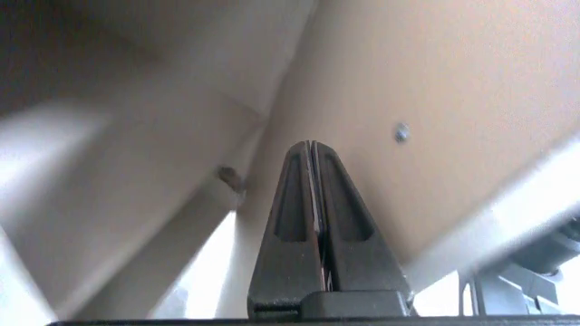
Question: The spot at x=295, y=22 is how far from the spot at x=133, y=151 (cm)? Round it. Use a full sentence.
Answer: The segment joining the spot at x=133, y=151 and the spot at x=295, y=22 has a length of 26 cm.

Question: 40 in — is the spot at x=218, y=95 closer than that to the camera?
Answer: yes

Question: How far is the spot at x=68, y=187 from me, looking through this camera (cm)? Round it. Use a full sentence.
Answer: In camera coordinates, the spot at x=68, y=187 has a depth of 30 cm.

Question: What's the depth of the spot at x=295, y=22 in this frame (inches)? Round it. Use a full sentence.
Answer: Looking through the camera, the spot at x=295, y=22 is about 15 in away.

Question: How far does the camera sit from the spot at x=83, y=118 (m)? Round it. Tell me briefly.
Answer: The spot at x=83, y=118 is at a depth of 0.37 m.

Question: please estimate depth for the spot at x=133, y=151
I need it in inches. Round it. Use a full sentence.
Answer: The z-distance from the camera to the spot at x=133, y=151 is 14 in.

